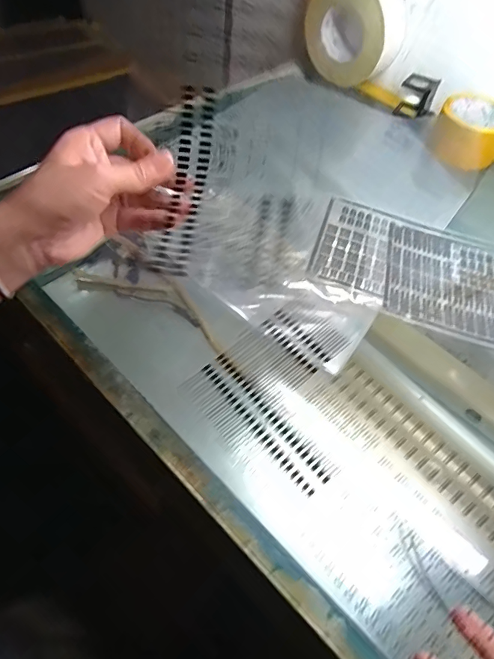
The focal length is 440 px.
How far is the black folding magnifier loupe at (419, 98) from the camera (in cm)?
66.1
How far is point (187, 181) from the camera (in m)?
0.302
